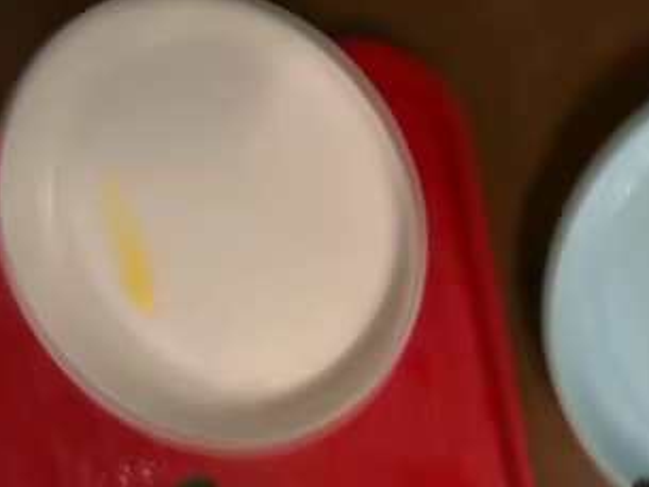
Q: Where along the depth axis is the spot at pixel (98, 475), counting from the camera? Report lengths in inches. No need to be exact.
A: 14
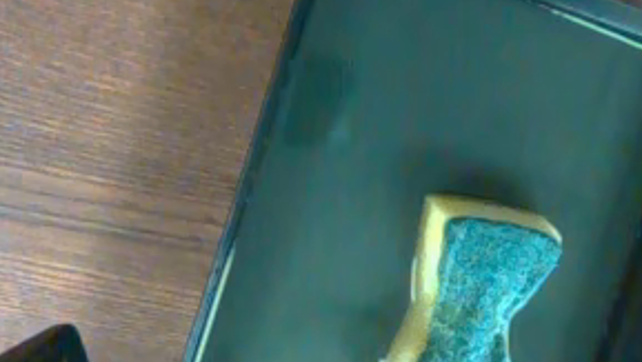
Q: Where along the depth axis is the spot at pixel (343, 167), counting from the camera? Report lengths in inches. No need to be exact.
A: 12
